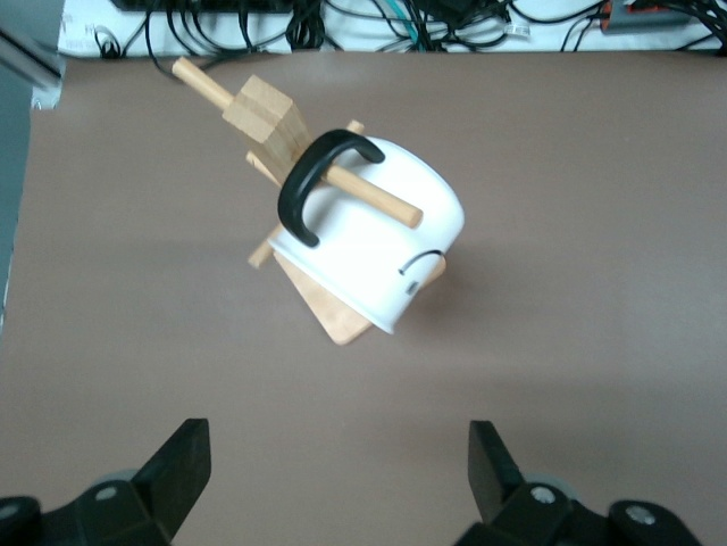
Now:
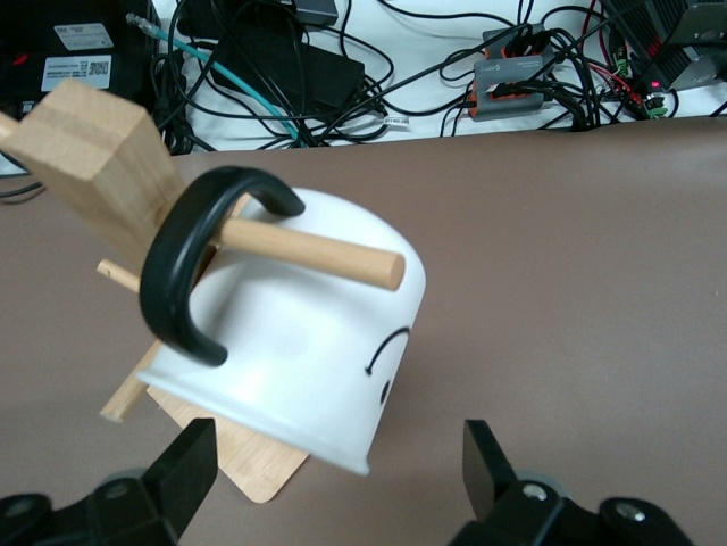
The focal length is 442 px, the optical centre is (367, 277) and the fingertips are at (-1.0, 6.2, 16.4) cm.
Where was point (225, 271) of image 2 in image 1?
[327, 190]
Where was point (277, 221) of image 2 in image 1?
[365, 165]
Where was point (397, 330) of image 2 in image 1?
[428, 251]
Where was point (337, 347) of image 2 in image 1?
[384, 253]
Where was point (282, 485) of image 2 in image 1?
[356, 336]
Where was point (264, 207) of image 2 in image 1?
[358, 153]
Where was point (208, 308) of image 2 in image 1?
[313, 212]
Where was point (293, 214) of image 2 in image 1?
[376, 162]
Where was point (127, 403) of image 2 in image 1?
[262, 258]
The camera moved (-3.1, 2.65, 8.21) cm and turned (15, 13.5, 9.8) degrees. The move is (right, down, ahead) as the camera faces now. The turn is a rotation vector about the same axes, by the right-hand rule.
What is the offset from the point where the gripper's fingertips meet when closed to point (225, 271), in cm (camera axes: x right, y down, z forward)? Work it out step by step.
In image 1: (327, 190)
Lens distortion: small
Without the rotation = (327, 190) rotated by (-15, -13.5, -9.8) degrees = (214, 323)
Parallax in y = 323 − 271 = 52 px
Pixels from centre = 323 − 277 = 46 px
Depth = (focal length × move down − pixels from centre × move ahead) / parallax = (442 × 2.65 − 46 × 8.21) / 52 = (1171.3 − 377.66) / 52 = 793.64 / 52 = 15.3 cm
Right of the camera = (x − centre x) × depth / focal length = (225 − 367) × 15.3 / 442 = -4.9 cm
Down from the camera = (y − centre y) × depth / focal length = (271 − 277) × 15.3 / 442 = -0.2 cm
Offset = (right, down, depth) − fingertips = (-4.9, -0.2, 15.3) − (-1.0, 6.2, 16.4) = (-3.9, -6.4, -1.1) cm
Between the fingers? no
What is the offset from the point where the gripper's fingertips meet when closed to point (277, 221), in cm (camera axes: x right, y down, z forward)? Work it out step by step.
In image 1: (365, 165)
Lens distortion: small
Without the rotation = (365, 165) rotated by (-15, -13.5, -9.8) degrees = (251, 292)
Parallax in y = 292 − 221 = 71 px
Pixels from centre = 292 − 277 = 15 px
Depth = (focal length × move down − pixels from centre × move ahead) / parallax = (442 × 2.65 − 15 × 8.21) / 71 = (1171.3 − 123.15) / 71 = 1048.15 / 71 = 14.8 cm
Right of the camera = (x − centre x) × depth / focal length = (277 − 367) × 14.8 / 442 = -3.0 cm
Down from the camera = (y − centre y) × depth / focal length = (221 − 277) × 14.8 / 442 = -1.9 cm
Offset = (right, down, depth) − fingertips = (-3.0, -1.9, 14.8) − (-1.0, 6.2, 16.4) = (-2.0, -8.1, -1.6) cm
Between the fingers? no
